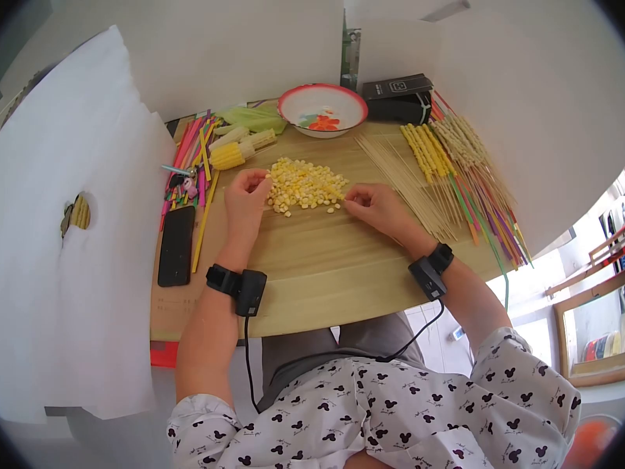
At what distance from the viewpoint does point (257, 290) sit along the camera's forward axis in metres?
0.33

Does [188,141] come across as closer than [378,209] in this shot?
No

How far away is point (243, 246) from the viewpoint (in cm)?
34.0

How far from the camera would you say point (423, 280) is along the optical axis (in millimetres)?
325

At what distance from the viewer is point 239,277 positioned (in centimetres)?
32.9

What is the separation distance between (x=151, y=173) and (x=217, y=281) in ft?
0.97

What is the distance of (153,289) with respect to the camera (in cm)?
37.3

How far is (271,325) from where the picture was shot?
1.150 ft

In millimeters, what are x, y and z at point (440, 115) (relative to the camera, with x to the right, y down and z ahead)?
(376, -349, 568)

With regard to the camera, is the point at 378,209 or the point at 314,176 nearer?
the point at 378,209

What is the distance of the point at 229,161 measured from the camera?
1.539 feet

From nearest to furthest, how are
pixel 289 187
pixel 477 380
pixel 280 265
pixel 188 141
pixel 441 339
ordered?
pixel 477 380 → pixel 280 265 → pixel 289 187 → pixel 188 141 → pixel 441 339

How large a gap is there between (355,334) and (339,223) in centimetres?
27.4

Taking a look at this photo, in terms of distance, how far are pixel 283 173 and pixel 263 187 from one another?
0.09m

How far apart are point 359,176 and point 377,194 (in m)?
0.12

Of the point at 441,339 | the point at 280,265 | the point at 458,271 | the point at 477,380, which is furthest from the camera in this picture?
the point at 441,339

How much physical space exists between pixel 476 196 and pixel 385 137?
0.26m

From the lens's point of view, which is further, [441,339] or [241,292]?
[441,339]

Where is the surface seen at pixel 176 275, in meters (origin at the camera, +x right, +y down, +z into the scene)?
(-0.243, 0.074, 0.377)

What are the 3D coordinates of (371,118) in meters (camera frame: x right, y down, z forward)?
(0.394, -0.773, 1.433)

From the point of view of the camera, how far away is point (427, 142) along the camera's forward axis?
0.50m

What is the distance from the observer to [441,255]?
335 mm

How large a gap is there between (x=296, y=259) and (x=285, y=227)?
0.213ft
